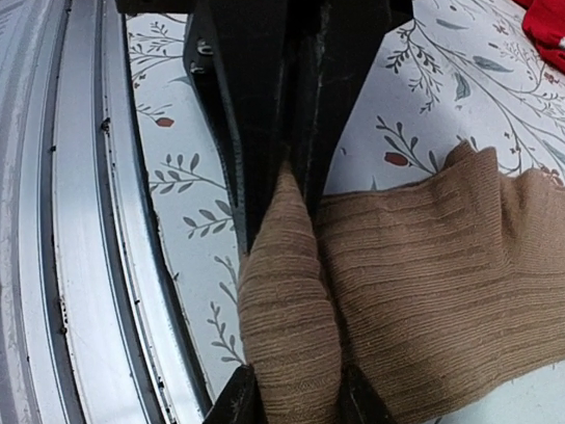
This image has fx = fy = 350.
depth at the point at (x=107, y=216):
13 cm
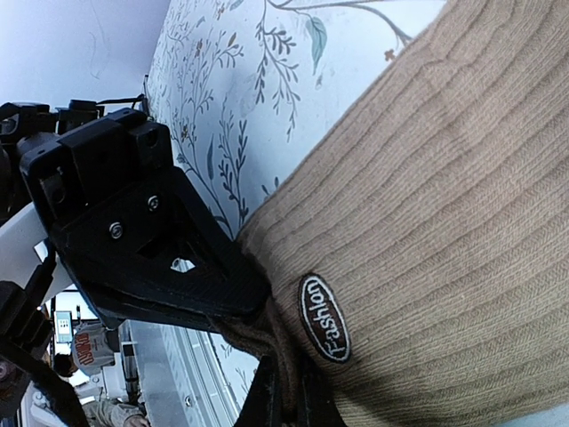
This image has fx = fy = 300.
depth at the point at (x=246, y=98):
14 cm
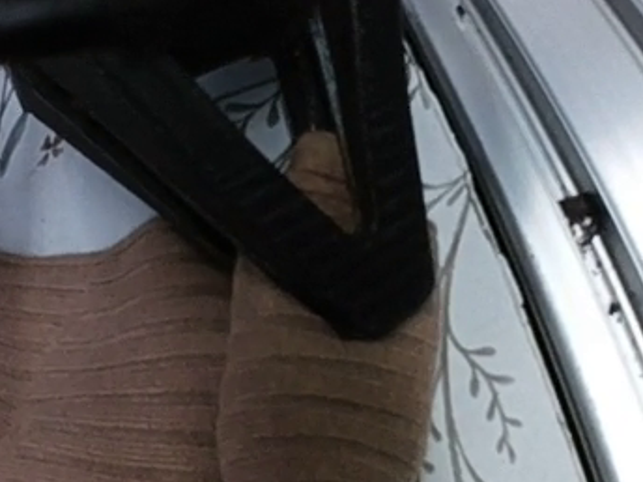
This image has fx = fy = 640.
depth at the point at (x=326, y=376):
9 cm
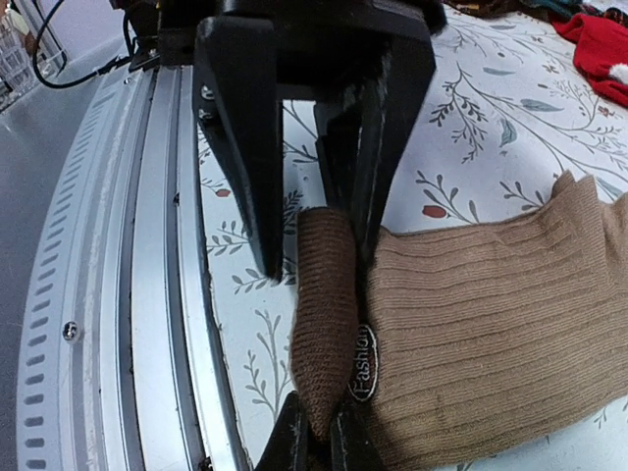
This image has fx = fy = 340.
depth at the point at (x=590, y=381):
8 cm
